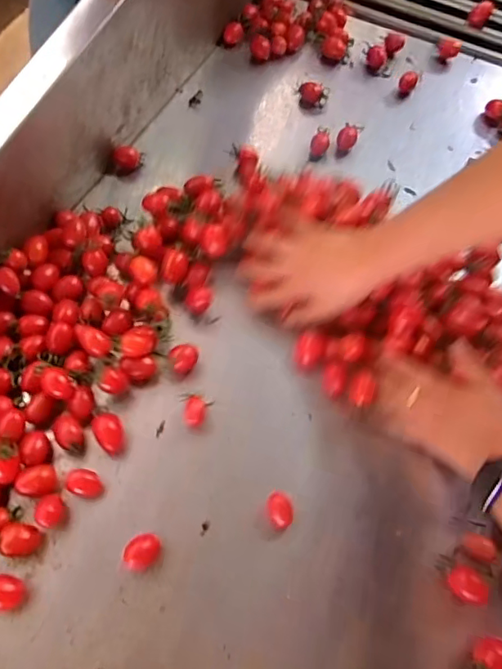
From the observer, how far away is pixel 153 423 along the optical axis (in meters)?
0.546

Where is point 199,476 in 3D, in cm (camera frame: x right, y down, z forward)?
(-5.3, 14.2, 52.8)

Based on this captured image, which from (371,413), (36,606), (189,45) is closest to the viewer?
(36,606)

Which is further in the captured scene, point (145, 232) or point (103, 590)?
point (145, 232)

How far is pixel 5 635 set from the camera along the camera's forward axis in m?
0.451

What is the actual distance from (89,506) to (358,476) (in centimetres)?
26.6

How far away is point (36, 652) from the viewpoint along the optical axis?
447mm

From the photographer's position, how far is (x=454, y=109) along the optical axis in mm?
763

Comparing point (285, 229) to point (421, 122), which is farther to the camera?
point (421, 122)

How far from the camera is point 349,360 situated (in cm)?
55.8

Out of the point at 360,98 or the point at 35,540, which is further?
the point at 360,98

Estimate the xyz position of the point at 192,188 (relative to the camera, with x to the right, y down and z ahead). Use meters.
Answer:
(-0.075, -0.184, 0.654)

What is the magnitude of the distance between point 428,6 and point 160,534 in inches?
34.11

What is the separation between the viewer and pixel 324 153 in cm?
71.5

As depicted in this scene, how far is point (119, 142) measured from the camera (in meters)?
0.668

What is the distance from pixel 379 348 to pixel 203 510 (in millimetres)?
243

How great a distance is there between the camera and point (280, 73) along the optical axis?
78.7 centimetres

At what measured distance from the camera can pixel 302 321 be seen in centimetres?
58.0

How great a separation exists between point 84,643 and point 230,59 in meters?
0.767

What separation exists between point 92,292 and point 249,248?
0.187m

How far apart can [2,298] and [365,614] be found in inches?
18.85

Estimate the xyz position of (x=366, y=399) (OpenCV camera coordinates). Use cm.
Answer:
(11.4, 6.5, 54.0)

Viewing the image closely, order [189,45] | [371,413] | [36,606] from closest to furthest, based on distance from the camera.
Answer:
[36,606]
[371,413]
[189,45]
